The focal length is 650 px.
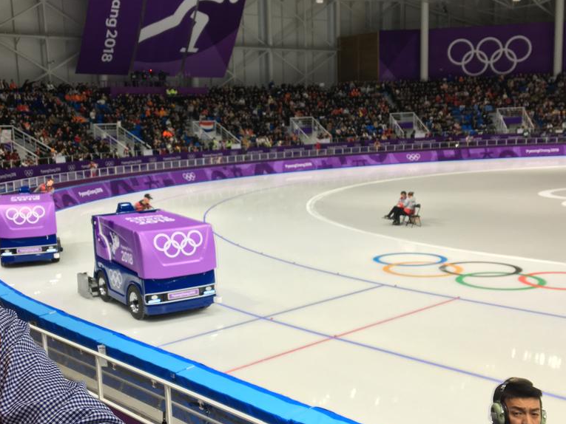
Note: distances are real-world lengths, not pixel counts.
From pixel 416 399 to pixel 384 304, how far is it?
163 inches

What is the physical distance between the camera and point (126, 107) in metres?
41.5

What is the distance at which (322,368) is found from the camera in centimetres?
845

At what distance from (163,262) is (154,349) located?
4432 millimetres

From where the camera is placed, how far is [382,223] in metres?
20.2

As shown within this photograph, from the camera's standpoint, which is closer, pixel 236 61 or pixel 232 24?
pixel 232 24

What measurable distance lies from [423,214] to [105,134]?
22376 millimetres

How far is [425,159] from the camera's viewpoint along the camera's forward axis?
43244 millimetres

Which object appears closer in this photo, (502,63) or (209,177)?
(209,177)

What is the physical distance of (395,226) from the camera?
1969cm

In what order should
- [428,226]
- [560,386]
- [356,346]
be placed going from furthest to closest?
[428,226], [356,346], [560,386]

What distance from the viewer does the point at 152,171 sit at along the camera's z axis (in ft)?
112

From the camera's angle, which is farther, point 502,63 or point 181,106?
point 502,63

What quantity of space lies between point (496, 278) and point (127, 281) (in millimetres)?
7224

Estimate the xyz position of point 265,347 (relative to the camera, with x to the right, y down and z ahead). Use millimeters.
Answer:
(-248, 1973, 9317)

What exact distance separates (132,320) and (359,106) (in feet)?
148

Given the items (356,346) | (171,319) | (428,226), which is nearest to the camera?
(356,346)

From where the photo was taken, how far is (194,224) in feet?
37.1

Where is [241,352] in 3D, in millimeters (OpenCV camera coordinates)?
(-591, 2012, 9122)

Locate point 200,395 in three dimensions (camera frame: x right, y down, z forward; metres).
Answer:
(-0.64, 1.43, 4.94)

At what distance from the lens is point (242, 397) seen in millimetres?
5123

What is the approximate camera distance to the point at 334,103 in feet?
175

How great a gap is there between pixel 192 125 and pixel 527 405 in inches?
1647
